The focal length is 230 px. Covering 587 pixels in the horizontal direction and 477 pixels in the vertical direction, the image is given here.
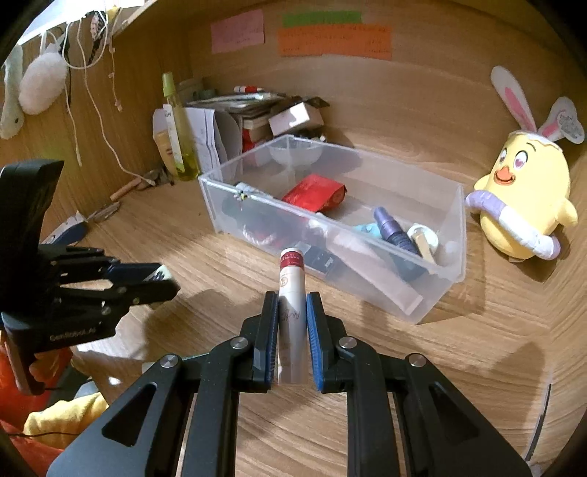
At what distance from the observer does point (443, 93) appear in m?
0.23

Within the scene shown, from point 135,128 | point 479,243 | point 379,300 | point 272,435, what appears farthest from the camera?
point 135,128

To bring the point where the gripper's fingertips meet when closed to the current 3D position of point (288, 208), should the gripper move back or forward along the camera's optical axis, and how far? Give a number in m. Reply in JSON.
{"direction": "forward", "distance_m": 0.046}

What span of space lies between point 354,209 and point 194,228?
0.22m

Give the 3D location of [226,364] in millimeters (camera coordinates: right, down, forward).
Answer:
(-21, 40, 65)

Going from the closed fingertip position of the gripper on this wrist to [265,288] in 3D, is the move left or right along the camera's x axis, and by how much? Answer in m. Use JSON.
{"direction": "left", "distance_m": 0.024}

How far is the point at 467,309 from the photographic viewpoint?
0.17 m

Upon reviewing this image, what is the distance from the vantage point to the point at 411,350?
153 mm

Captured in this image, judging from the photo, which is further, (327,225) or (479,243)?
(479,243)

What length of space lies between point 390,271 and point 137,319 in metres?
0.24

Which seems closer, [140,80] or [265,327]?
[265,327]

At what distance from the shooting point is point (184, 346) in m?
0.17

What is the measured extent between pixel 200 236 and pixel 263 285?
119 mm

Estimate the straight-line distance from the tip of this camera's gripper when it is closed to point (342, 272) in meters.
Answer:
0.07

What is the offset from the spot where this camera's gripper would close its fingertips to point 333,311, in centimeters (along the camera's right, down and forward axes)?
(3.7, 2.3, 6.1)

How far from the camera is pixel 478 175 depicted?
27.3cm

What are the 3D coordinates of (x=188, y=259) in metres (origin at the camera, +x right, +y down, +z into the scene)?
(-0.117, 0.018, 0.245)

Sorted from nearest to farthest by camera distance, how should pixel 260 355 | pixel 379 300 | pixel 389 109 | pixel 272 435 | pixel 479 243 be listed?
pixel 260 355, pixel 272 435, pixel 379 300, pixel 479 243, pixel 389 109

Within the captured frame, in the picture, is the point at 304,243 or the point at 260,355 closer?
the point at 260,355

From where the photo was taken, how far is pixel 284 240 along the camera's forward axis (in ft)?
0.69

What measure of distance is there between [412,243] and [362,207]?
118mm

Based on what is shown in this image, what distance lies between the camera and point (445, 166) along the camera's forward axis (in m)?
0.31

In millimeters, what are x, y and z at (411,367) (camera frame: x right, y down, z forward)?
(42, 43, 62)

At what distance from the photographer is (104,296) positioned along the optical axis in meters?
0.10

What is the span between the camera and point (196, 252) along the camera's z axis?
0.826ft

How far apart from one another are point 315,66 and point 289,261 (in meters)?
0.37

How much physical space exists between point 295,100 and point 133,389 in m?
0.41
